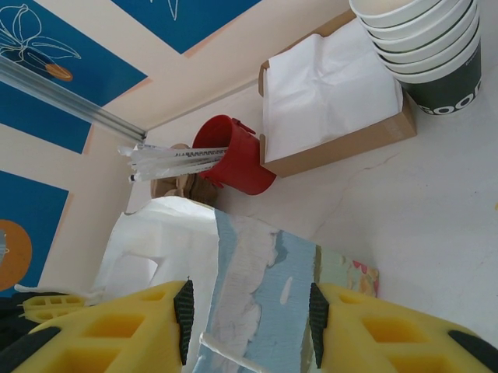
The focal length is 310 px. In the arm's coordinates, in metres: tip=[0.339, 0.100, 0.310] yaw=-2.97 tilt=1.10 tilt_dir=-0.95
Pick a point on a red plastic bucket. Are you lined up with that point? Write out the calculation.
Red plastic bucket: pixel (239, 170)
Going straight down, the gripper lands at: (445, 326)
Error right in the image ≈ -0.208 m
Error up in the image ≈ 0.216 m
Image right, in the arm's axes = (cos(yaw), sin(yaw)) = (cos(-2.97), sin(-2.97)) = (-0.985, -0.171)
Image up, in the arm's axes = (-sin(yaw), cos(yaw)) = (0.171, -0.985)
Move = error right × image right + error up × image up = -0.208 × (-0.985, -0.171) + 0.216 × (0.171, -0.985) = (0.242, -0.177) m
Goal = tip + move = (0.339, 0.100) + (0.242, -0.177) = (0.581, -0.077) m
Distance to move = √(0.242² + (-0.177)²) = 0.300 m
Lined up (within 0.02 m)? 0.300 ≥ 0.02, so no
